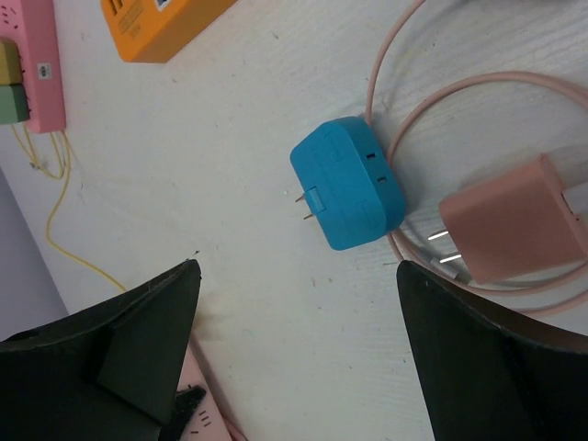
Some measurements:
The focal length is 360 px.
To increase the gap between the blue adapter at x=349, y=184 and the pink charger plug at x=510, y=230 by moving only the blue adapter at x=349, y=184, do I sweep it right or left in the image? left
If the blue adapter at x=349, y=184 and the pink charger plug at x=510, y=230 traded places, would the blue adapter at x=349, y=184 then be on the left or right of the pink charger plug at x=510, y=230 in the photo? right
